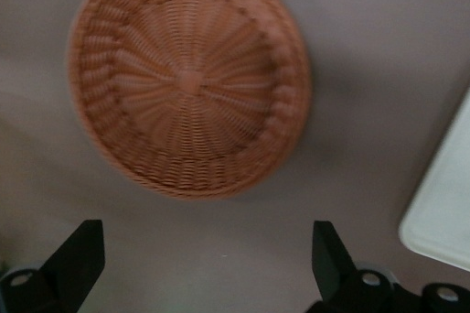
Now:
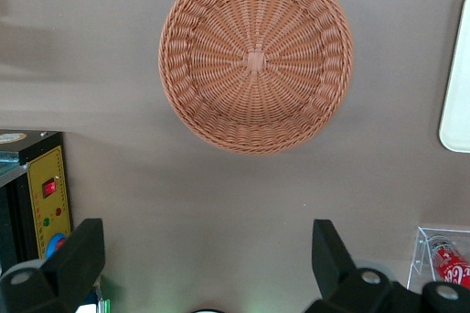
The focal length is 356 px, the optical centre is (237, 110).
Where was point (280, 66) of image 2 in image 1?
[219, 96]
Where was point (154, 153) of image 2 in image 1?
[67, 154]
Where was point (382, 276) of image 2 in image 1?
on the gripper
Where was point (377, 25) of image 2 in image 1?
[355, 72]
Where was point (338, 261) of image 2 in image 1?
on the gripper
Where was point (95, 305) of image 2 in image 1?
out of view
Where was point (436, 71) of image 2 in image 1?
[418, 150]
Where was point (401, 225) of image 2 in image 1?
hidden
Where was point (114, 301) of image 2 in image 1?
hidden
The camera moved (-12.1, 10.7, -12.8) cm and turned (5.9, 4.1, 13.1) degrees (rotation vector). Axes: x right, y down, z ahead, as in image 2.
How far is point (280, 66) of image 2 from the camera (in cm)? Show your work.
Same point in image 1: (219, 96)
Lens distortion: small
With the camera's turn undone = (219, 96) rotated by (-5.9, -4.1, -13.1) degrees = (195, 140)
Parallax in x = 195 - 280 = -85 px
Pixels from centre = 195 - 237 = -42 px
Depth = (focal length * move right - pixels from centre * move ahead) / parallax = (356 * (-12.1) - (-42) * (-12.8)) / (-85) = (-4307.6 - 537.6) / (-85) = -4845.2 / (-85) = 57.0 cm
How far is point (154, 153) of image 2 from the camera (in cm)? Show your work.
Same point in image 1: (67, 154)
Lens distortion: small
With the camera's turn undone = (67, 154) rotated by (-5.9, -4.1, -13.1) degrees = (50, 237)
Parallax in x = 50 - 154 = -104 px
Pixels from centre = 50 - 237 = -187 px
Depth = (focal length * move right - pixels from centre * move ahead) / parallax = (356 * (-12.1) - (-187) * (-12.8)) / (-104) = (-4307.6 - 2393.6) / (-104) = -6701.2 / (-104) = 64.4 cm
